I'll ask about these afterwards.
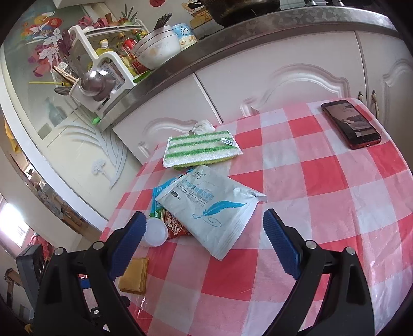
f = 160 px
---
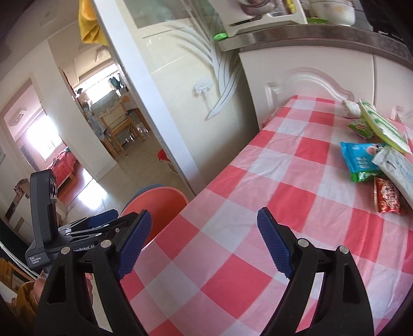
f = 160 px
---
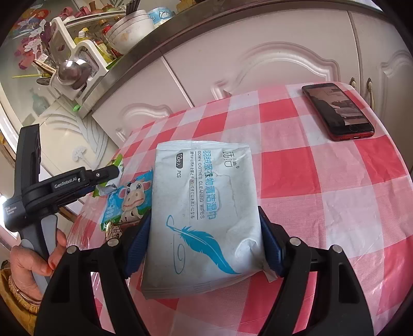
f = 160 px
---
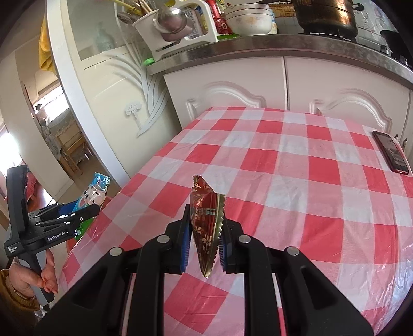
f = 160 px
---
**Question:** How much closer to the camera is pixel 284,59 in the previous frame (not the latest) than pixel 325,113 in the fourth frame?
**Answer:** 90 millimetres.

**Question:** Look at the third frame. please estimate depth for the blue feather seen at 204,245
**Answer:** 91 millimetres.

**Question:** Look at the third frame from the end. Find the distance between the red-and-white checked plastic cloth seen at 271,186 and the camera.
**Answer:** 203 millimetres.

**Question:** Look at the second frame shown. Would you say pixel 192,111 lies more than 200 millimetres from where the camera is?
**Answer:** Yes.

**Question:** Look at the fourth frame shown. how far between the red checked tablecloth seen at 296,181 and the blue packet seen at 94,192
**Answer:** 316 millimetres.

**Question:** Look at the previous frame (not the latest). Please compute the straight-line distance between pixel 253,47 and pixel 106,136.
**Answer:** 669 millimetres.

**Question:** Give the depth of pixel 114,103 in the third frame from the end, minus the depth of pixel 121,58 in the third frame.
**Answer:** 1447 millimetres.

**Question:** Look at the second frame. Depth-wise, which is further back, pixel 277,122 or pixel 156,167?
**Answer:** Pixel 156,167.

